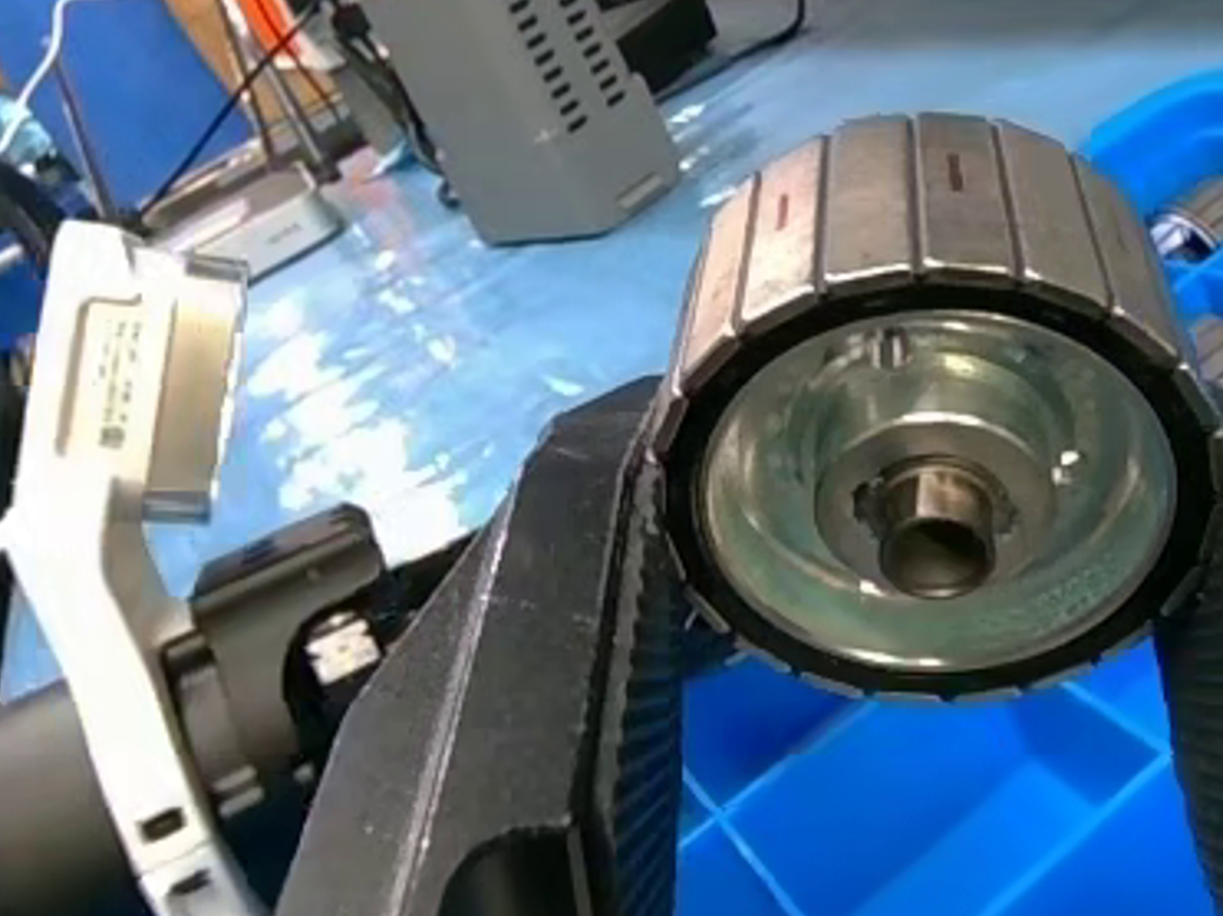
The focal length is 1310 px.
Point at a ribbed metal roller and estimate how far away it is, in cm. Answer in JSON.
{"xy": [931, 443], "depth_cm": 8.0}
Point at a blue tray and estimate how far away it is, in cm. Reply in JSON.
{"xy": [941, 887], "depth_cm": 22.3}
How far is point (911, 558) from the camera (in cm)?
8.0
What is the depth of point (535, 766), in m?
0.060
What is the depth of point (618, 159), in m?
0.723
